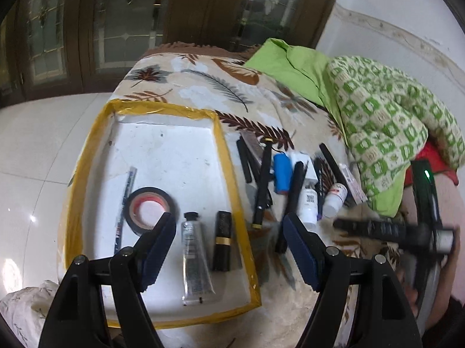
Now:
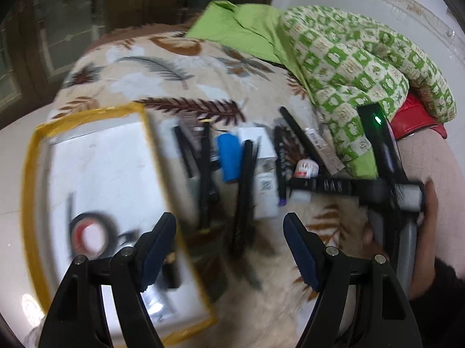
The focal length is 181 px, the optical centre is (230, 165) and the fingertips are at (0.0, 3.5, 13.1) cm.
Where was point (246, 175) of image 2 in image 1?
[296, 188]
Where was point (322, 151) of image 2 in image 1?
[351, 184]
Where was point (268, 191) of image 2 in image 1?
[312, 203]
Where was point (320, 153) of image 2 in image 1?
[349, 185]
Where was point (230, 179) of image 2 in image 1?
[282, 190]
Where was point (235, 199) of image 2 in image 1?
[283, 207]
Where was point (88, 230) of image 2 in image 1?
[148, 204]
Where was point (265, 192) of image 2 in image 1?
[309, 204]
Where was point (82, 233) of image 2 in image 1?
[140, 205]
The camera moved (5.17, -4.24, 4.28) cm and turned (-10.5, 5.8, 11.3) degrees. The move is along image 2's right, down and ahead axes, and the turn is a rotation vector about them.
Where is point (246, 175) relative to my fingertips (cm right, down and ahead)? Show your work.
In image 1: (296, 188)
Lens distortion: small
With the camera's turn undone = (296, 188) rotated by (10.5, -5.8, -11.3) degrees = (276, 144)
Disparity in y = 144 - 175 = -31 px
Pixels from centre = 144 - 165 = -21 px
Depth = (focal length · move down - pixels from centre · move ahead) / disparity = (181 · (-4.24) - (-21) · 4.28) / (-31) = (-767.44 - (-89.88)) / (-31) = -677.56 / (-31) = 21.9 cm
Right of the camera = (x - centre x) · depth / focal length = (246 - 230) · 21.9 / 181 = 1.9 cm
Down from the camera = (y - centre y) · depth / focal length = (175 - 165) · 21.9 / 181 = 1.2 cm
From the fingertips = (right, down, depth) - fingertips = (1.9, 1.2, 21.9) - (0.0, 3.5, 13.1) = (1.9, -2.3, 8.8) cm
Would closing now pinch that exact spot? no
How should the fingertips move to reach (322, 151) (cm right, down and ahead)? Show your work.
In image 1: (351, 184)
Lens distortion: significant, but it mostly cancels in the depth
With the camera's turn undone = (351, 184) rotated by (10.5, -5.8, -11.3) degrees = (325, 130)
Disparity in y = 130 - 151 = -21 px
Pixels from centre = 130 - 165 = -35 px
Depth = (focal length · move down - pixels from centre · move ahead) / disparity = (181 · (-4.24) - (-35) · 4.28) / (-21) = (-767.44 - (-149.8)) / (-21) = -617.64 / (-21) = 29.4 cm
Right of the camera ≈ 16.6 cm
Down from the camera ≈ -2.7 cm
From the fingertips = (right, down, depth) - fingertips = (16.6, -2.7, 29.4) - (0.0, 3.5, 13.1) = (16.6, -6.2, 16.3) cm
Would closing now pinch that exact spot? no
